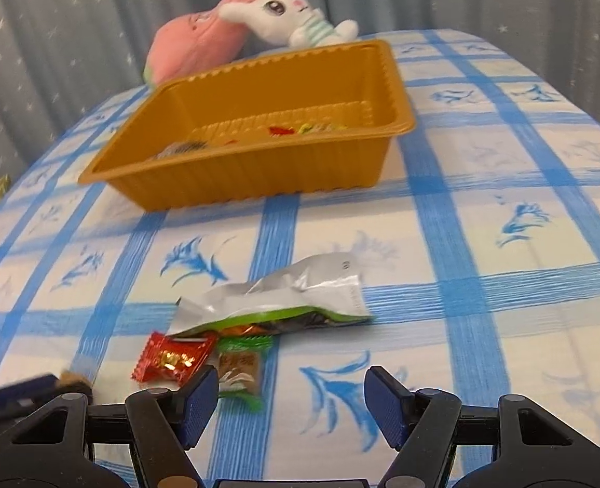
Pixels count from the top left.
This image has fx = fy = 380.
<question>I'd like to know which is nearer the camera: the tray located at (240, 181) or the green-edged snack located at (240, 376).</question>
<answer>the green-edged snack</answer>
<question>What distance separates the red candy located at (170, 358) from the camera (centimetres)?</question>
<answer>19.2 centimetres</answer>
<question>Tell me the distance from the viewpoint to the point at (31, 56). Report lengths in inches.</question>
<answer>28.5 inches</answer>
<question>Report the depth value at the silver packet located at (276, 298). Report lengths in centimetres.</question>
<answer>19.6 centimetres</answer>
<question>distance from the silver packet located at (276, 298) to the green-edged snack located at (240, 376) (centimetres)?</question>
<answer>4.3 centimetres</answer>
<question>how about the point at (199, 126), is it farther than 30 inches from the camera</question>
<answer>nope</answer>
